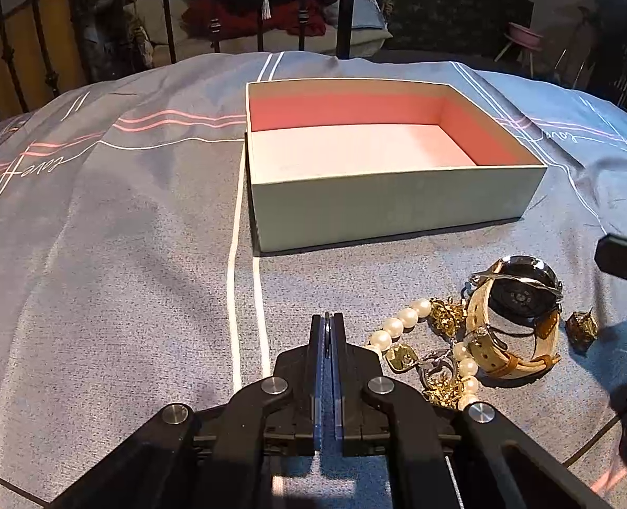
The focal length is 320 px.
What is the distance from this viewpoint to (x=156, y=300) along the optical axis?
0.492 feet

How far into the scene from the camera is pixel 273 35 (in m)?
1.052

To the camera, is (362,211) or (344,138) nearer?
(362,211)

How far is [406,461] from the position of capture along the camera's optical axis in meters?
0.052

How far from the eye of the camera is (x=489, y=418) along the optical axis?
0.060m

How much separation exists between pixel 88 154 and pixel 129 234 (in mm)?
149

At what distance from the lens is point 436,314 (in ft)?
0.492

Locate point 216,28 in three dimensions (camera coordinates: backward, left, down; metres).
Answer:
(-0.607, 0.241, -0.537)

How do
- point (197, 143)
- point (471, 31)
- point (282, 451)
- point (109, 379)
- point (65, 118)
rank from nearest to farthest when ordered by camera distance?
1. point (282, 451)
2. point (109, 379)
3. point (197, 143)
4. point (65, 118)
5. point (471, 31)

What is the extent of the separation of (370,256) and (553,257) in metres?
0.133

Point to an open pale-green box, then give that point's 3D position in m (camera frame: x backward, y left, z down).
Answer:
[382, 202], at (-0.168, -0.037, -0.028)

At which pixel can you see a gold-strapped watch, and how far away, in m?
(518, 307), 0.147 m

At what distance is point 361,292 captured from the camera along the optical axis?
0.531 ft

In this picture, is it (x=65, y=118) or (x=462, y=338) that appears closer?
(x=462, y=338)

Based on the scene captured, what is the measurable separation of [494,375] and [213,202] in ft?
0.624

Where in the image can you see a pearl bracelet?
[403,323]

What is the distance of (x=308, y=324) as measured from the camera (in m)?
0.148

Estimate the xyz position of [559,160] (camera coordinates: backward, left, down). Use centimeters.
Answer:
(-26.3, -26.5, -9.9)

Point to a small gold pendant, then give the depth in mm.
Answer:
[582,325], 134 mm

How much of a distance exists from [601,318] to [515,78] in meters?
0.501

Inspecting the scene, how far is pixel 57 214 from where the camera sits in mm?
194
